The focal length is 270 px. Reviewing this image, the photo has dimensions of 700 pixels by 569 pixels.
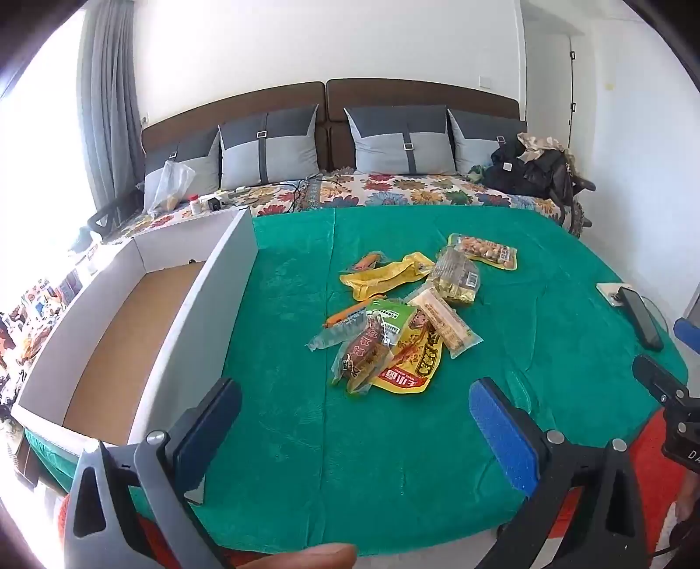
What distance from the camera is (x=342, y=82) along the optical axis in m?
1.176

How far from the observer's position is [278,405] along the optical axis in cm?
25.3

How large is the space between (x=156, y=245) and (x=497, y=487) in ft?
2.279

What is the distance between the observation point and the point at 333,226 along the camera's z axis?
628mm

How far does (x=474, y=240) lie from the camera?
18.44 inches

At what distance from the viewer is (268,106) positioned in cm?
122.1

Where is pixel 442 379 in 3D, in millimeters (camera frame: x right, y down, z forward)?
(91, 80, 258)

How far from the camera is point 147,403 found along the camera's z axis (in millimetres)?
140

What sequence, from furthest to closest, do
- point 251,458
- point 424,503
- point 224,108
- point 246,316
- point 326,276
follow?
point 224,108 > point 326,276 > point 246,316 > point 251,458 > point 424,503

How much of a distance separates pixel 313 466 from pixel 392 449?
0.070 m

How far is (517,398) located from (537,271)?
0.920ft

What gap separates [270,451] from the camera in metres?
0.210

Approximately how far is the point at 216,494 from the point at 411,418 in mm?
194

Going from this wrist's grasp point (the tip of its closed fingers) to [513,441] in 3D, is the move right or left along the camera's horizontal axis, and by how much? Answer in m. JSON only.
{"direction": "right", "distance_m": 0.052}

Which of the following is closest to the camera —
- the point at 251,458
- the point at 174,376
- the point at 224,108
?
the point at 174,376

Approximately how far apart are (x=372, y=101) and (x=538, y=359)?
61.11 inches

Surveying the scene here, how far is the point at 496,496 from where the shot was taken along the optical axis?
0.151 meters

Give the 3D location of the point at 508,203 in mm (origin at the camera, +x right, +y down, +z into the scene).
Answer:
(653, -412, 948)

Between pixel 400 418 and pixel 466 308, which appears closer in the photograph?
pixel 400 418

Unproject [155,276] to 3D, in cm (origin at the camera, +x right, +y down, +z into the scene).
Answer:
(-44.3, -5.6, 48.3)

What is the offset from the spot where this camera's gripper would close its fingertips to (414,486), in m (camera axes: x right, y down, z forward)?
(0.049, 0.112, 0.043)

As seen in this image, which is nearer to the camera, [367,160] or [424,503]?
[424,503]

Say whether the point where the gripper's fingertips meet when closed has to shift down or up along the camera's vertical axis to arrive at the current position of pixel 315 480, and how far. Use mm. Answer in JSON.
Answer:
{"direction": "down", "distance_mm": 113}

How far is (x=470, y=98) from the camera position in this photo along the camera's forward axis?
119.3 centimetres

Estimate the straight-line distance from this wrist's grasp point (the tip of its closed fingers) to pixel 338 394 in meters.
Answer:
0.141

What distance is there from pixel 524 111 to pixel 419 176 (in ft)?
3.447

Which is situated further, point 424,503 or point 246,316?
point 246,316
